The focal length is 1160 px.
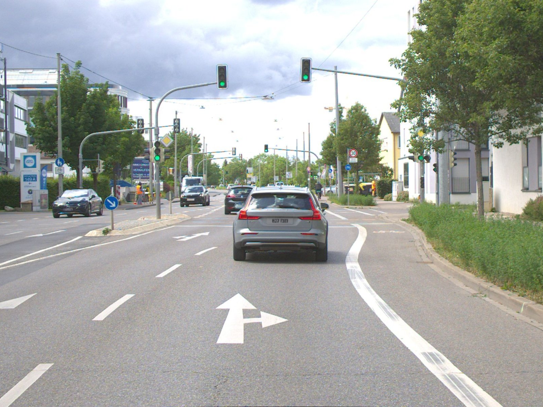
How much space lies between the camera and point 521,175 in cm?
5371

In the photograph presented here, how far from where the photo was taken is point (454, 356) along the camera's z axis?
10.5 m

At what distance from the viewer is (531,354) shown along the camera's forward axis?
10680mm

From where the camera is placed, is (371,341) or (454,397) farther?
(371,341)

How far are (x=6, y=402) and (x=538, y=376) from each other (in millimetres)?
4263

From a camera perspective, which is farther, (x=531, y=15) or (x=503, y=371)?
(x=531, y=15)

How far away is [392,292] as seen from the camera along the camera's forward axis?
1655 centimetres

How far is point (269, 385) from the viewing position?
8.85 m

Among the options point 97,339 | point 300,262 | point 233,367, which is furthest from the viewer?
point 300,262

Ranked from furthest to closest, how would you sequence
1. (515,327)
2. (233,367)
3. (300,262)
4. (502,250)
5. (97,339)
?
(300,262)
(502,250)
(515,327)
(97,339)
(233,367)

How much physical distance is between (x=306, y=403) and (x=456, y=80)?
73.9ft

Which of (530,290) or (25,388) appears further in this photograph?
(530,290)

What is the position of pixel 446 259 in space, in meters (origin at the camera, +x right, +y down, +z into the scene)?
(3.37, 1.07, 22.39)

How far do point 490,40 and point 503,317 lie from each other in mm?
5912

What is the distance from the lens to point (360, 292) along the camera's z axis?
1656 cm

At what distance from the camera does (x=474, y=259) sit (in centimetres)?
1928

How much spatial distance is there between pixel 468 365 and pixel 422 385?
3.84 ft

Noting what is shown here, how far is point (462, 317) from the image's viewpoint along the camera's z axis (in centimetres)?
1357

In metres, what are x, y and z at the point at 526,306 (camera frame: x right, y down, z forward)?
(3.10, 1.25, 14.16)

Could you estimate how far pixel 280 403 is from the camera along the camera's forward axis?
26.8 ft

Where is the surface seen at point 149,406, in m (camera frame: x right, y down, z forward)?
(-0.84, 1.38, 7.98)

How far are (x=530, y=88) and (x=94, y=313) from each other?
822 cm

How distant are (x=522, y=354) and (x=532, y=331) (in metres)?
1.70
